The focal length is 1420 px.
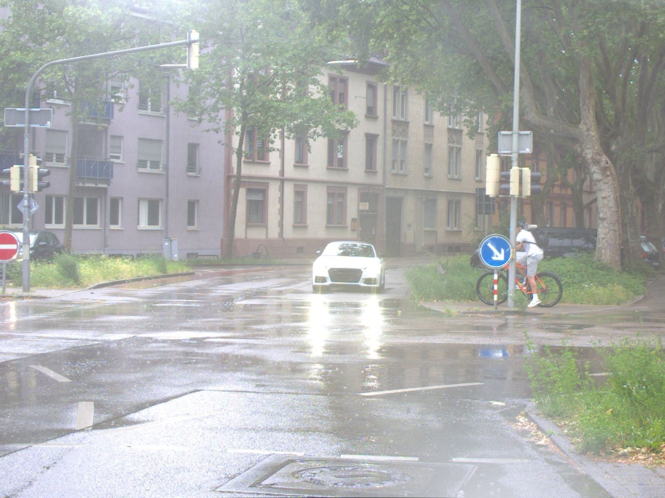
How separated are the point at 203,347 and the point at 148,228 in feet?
168

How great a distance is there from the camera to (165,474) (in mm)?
8446

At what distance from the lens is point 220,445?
9622 millimetres

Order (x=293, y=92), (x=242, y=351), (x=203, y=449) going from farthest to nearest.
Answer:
1. (x=293, y=92)
2. (x=242, y=351)
3. (x=203, y=449)

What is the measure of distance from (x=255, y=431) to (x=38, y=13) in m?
44.3

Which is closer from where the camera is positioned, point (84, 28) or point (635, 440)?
point (635, 440)

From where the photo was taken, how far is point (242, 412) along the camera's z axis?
1113cm

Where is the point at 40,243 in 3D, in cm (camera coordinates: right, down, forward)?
(-668, -13, 3251)

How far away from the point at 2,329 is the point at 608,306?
1303 centimetres

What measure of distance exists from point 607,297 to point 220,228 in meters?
41.6

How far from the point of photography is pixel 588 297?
105ft

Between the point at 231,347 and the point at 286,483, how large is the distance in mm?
8497

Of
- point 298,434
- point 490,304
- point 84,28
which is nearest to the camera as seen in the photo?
point 298,434

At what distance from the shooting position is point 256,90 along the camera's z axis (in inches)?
2624

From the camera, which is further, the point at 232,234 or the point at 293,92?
the point at 232,234

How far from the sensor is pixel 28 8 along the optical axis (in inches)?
2049

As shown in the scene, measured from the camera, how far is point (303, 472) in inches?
343

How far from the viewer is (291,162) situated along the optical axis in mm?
76904

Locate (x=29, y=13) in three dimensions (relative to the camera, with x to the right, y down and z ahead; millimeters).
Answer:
(-12123, -9350, 56841)

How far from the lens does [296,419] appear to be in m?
10.8

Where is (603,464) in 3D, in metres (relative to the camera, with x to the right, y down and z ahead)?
(1.75, 1.39, 9.22)

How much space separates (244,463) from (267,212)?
67.8m
